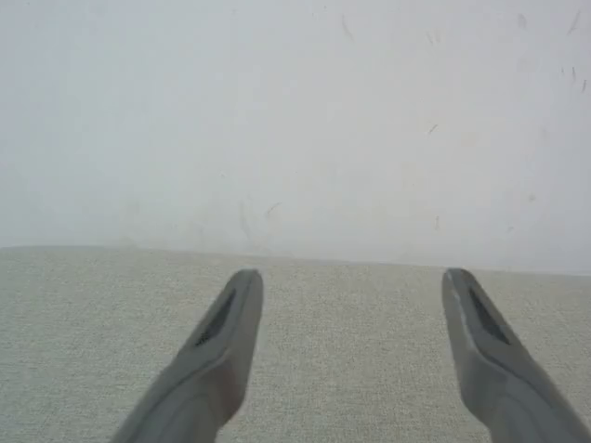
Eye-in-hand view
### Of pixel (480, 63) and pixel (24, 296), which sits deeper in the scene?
The farther one is pixel (480, 63).

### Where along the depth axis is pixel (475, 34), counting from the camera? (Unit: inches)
Somewhere near 20.3 inches.

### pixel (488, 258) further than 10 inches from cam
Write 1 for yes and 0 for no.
1

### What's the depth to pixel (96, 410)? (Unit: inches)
Estimated at 11.1 inches.

